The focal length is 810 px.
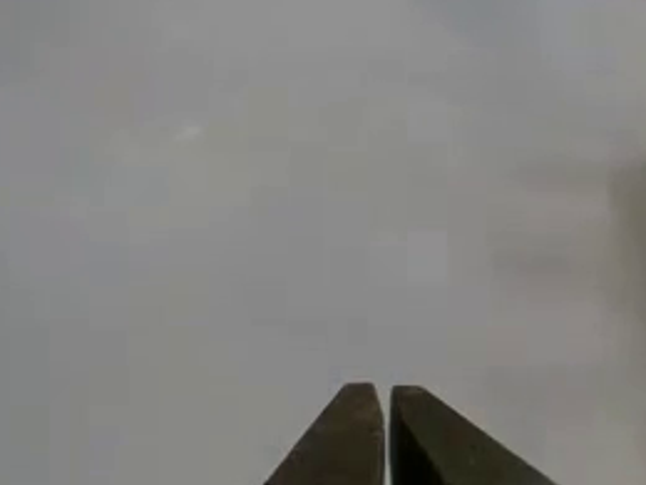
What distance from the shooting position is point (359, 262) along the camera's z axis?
35.8cm

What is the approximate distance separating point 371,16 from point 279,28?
0.221ft

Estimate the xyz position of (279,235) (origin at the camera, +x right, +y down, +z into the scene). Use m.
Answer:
(-0.019, -0.003, 0.361)

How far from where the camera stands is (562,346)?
34.5cm

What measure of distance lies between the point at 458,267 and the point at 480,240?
0.024 meters

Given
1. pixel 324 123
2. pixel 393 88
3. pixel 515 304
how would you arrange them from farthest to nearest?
pixel 393 88 → pixel 324 123 → pixel 515 304

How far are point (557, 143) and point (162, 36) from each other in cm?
22.7

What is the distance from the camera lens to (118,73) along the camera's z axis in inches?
16.63

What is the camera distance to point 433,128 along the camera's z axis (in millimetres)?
443

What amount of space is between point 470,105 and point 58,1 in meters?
0.238

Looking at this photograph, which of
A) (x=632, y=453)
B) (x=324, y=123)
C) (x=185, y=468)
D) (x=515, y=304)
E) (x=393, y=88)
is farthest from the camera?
(x=393, y=88)

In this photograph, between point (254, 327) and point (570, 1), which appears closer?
point (254, 327)

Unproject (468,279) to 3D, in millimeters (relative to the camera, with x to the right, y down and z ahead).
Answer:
(65, 17, 363)

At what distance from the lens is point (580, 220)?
410 mm

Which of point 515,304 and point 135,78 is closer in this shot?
point 515,304

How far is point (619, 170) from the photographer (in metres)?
0.448

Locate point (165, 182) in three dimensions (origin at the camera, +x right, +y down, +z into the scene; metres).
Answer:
(-0.072, -0.027, 0.371)

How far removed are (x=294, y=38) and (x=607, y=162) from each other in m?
0.192

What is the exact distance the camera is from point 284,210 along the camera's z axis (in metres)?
0.372

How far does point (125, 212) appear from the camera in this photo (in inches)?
13.88

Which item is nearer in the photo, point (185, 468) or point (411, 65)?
point (185, 468)

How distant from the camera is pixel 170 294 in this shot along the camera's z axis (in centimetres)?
32.4

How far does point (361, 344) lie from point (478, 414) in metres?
0.053
